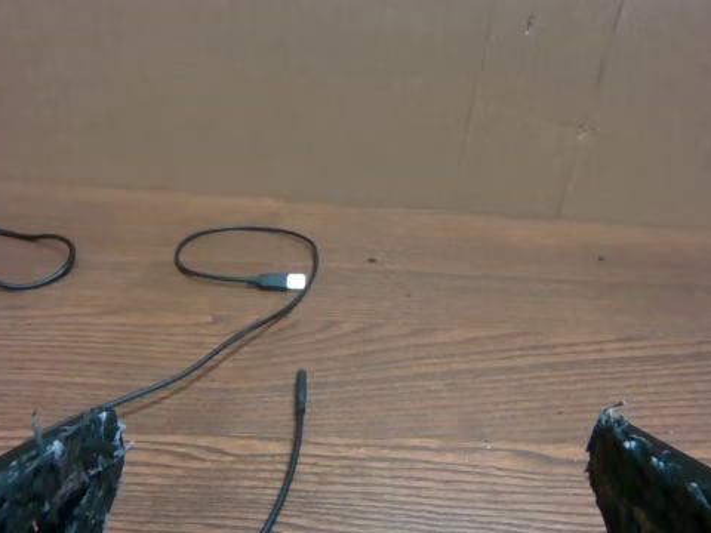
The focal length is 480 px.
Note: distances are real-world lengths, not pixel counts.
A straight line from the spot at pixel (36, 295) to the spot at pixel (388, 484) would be 32.6 centimeters long.
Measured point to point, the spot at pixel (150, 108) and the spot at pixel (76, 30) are 10.4 centimeters apart.
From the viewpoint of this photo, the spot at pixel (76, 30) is 52.4 centimeters away.
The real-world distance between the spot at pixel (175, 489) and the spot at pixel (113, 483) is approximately 19.3 centimeters.
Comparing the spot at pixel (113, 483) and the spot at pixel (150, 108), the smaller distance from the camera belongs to the spot at pixel (113, 483).
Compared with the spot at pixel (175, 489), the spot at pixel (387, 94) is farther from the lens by 30.0 centimeters.
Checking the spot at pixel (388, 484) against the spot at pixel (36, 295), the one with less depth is the spot at pixel (388, 484).
